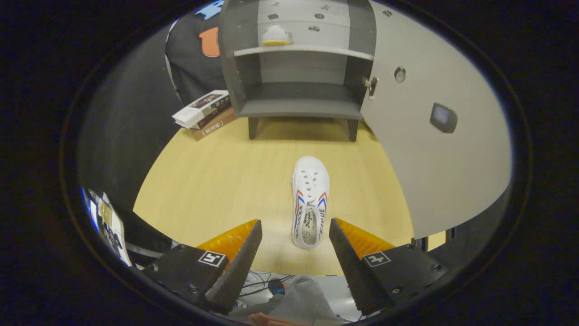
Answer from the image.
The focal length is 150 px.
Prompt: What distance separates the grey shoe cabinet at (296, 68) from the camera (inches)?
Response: I'd say 19.2 in.

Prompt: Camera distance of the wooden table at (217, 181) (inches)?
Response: Its depth is about 14.3 in.

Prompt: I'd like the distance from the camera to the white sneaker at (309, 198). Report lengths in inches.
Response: 11.2 in from the camera.

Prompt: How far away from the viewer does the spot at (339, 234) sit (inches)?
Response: About 4.5 in.

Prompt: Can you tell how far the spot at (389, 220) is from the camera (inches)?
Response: About 11.1 in.

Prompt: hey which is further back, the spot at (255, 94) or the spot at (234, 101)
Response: Looks like the spot at (255, 94).

